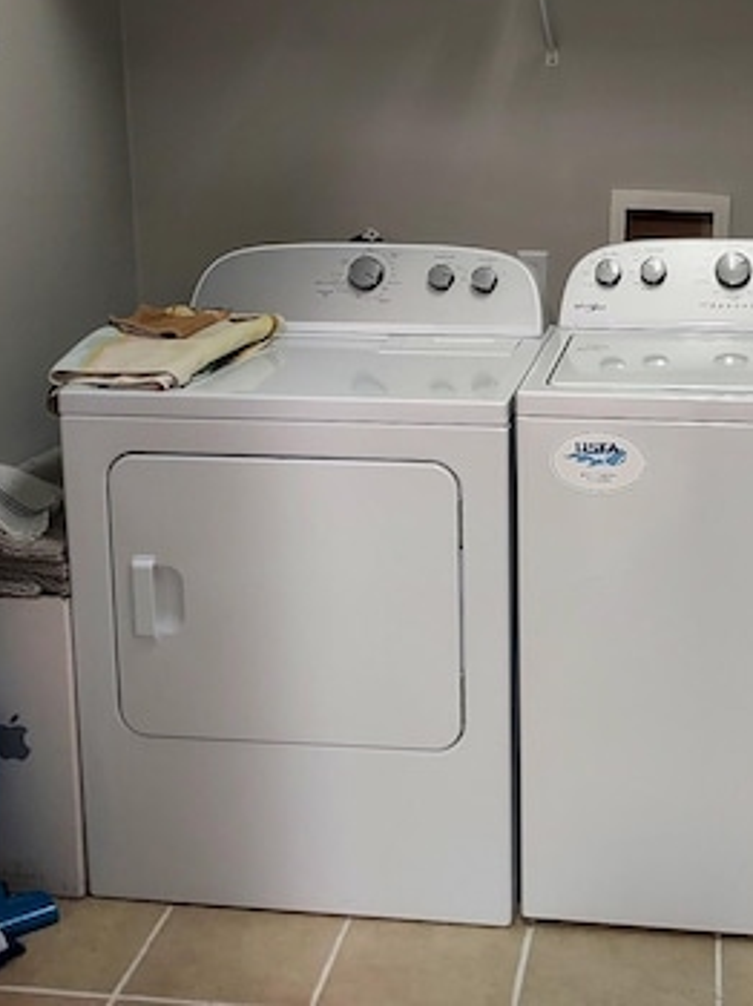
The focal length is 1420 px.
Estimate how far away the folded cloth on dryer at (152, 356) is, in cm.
222.3
